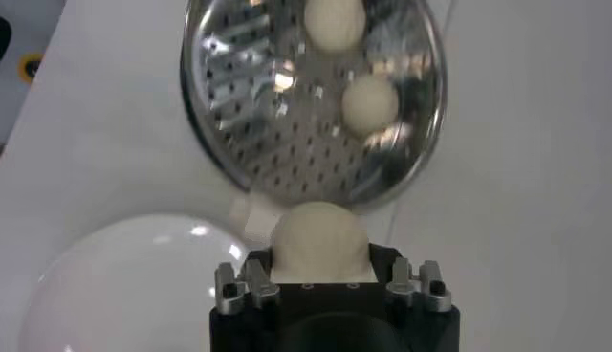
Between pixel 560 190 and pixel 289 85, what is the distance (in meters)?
0.745

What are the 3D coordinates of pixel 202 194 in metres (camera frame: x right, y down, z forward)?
(-0.161, 0.020, 0.478)

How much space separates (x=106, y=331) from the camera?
0.427m

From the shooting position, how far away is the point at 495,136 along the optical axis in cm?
69.0

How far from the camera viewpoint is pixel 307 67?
0.386 m

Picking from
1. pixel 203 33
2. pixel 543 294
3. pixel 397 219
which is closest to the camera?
pixel 203 33

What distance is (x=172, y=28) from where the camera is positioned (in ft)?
1.501

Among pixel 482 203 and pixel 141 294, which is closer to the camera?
pixel 141 294

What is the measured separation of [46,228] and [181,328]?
227 millimetres

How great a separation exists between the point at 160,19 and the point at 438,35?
0.383m

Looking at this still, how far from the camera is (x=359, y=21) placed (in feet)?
1.200

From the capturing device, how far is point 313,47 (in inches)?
15.24

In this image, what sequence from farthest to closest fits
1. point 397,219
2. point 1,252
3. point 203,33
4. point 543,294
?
1. point 543,294
2. point 397,219
3. point 1,252
4. point 203,33

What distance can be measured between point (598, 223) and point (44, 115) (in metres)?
1.162

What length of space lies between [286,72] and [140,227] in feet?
0.934

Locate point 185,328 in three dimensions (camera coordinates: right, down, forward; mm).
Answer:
(-183, 219, 467)

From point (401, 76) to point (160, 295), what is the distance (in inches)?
17.92

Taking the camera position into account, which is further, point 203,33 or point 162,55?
point 162,55

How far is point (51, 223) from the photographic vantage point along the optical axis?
40.7cm

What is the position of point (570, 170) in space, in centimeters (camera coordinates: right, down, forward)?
(63.9, -2.7, 75.9)

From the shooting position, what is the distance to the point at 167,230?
44.2cm

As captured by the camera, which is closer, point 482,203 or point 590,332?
point 482,203

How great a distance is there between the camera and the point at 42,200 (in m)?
0.403
